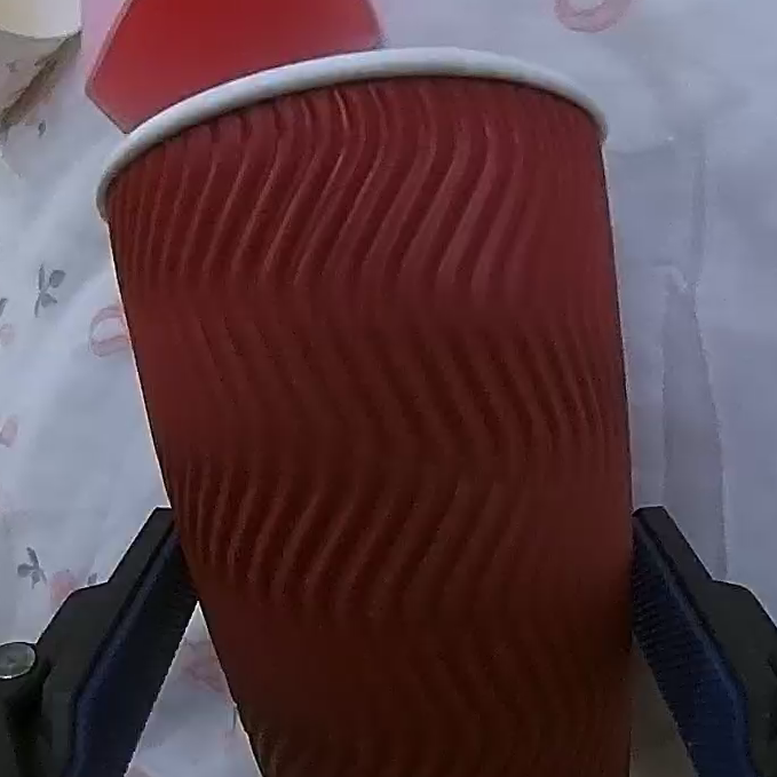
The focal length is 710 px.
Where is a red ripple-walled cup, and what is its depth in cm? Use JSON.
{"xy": [364, 254], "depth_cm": 7.8}
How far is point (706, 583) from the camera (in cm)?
8.8
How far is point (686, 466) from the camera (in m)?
0.119
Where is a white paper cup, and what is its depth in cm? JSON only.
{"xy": [1, 12], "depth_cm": 20.6}
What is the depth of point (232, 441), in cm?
8.4
